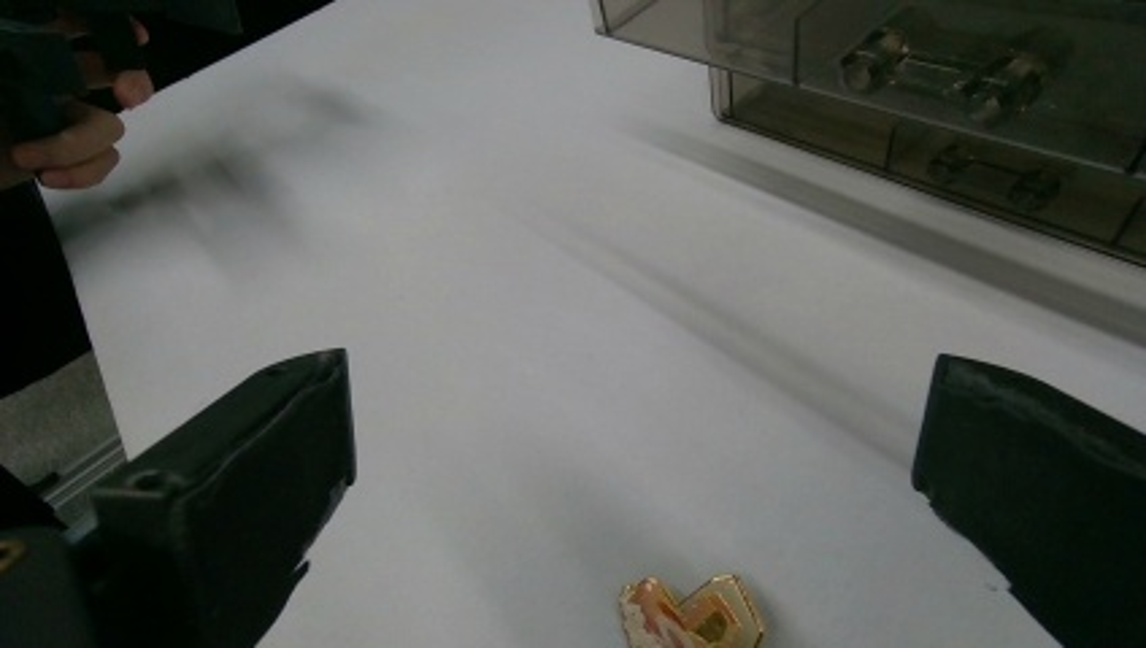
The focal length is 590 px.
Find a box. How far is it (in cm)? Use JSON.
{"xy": [933, 95], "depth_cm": 11.5}
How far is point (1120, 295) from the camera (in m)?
0.17
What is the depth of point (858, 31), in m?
0.13
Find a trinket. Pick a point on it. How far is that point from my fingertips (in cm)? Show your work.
Where the fingertips would meet: pixel (618, 369), depth ≈ 11.2 cm
Trinket: pixel (693, 614), depth ≈ 13.6 cm
Ahead = object depth - fingertip depth = 13.6 - 11.2 = 2.4 cm
Right of the fingertips ≈ 2.0 cm
Down from the fingertips ≈ 5.9 cm
Straight-line distance = √(ahead² + right² + down²) = √(2.4² + 2.0² + 5.9²) = 6.7 cm
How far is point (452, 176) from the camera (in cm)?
29.6
